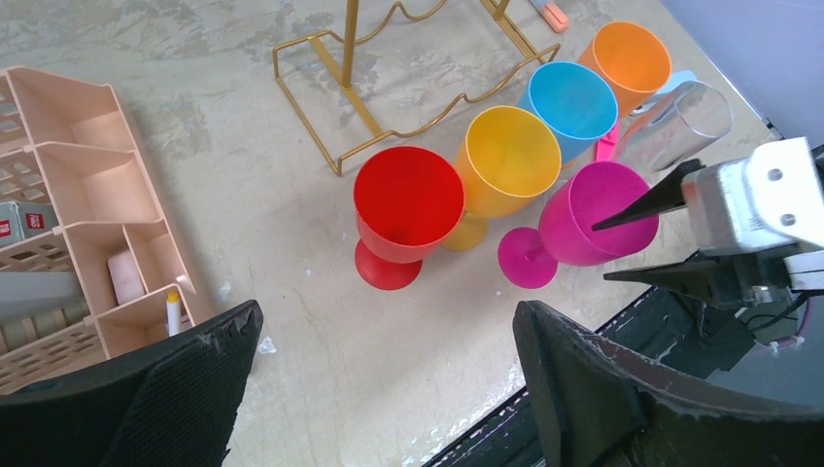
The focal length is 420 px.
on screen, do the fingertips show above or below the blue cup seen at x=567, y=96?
below
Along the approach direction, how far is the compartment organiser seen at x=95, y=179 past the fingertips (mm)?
236
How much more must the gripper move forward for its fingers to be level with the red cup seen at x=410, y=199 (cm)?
19.6
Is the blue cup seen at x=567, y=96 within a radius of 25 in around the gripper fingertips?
yep
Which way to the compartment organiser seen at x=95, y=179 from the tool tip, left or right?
left
